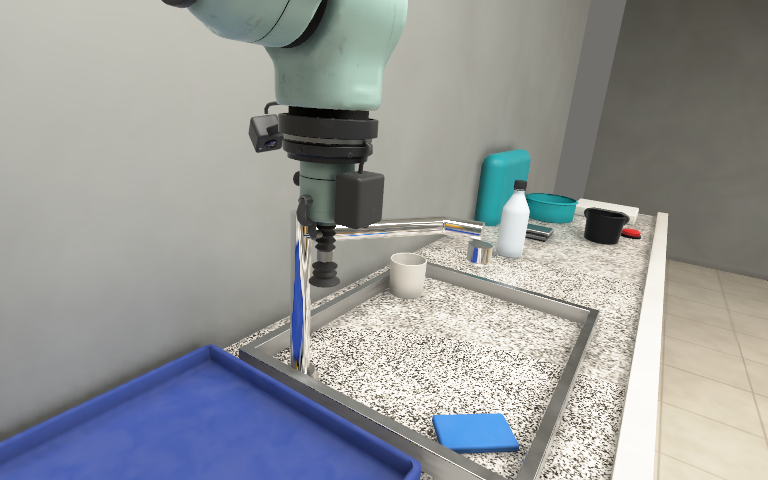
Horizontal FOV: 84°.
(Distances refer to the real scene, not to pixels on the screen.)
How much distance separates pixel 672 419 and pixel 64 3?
2.506 m

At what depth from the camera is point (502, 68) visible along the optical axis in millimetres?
1480

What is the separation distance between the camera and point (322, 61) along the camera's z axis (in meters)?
0.253

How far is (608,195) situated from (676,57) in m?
1.350

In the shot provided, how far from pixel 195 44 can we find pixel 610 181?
460.2cm

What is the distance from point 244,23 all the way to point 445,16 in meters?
0.997

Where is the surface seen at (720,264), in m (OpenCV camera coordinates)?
(3.171, 0.231, 4.010)

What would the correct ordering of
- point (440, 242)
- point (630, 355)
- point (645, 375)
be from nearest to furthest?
1. point (645, 375)
2. point (630, 355)
3. point (440, 242)

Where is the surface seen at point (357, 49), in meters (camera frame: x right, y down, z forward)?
(-0.016, -0.117, 0.261)

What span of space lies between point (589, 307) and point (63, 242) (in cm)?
95.7

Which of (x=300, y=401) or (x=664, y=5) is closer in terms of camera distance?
(x=300, y=401)

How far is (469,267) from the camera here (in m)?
1.135

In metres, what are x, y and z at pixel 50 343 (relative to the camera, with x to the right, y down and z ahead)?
(-0.382, 0.118, 0.487)

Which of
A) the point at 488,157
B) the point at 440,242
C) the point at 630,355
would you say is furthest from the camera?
the point at 488,157

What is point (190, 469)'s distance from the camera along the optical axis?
46.9cm

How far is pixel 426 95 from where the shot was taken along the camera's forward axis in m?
1.079

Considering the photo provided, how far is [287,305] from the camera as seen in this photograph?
81.5 cm

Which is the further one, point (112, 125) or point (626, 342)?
point (626, 342)

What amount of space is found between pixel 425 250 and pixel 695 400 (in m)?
1.845

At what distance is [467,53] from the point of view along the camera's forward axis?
1222mm

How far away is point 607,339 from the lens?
82.0 centimetres

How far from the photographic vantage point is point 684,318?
9.814 ft

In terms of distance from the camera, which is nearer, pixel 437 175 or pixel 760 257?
pixel 437 175
